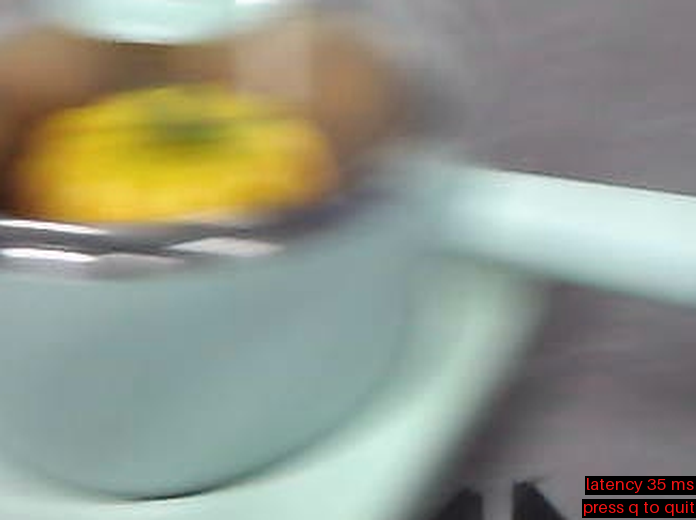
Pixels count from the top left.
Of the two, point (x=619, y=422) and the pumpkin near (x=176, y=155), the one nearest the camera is the pumpkin near (x=176, y=155).
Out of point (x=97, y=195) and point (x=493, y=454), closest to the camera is point (x=97, y=195).
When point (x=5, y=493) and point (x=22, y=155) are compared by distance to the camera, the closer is point (x=5, y=493).
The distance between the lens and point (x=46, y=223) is 21 centimeters.
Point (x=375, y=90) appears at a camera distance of 30 centimeters.
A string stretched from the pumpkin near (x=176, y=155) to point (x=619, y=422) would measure 18 centimeters.
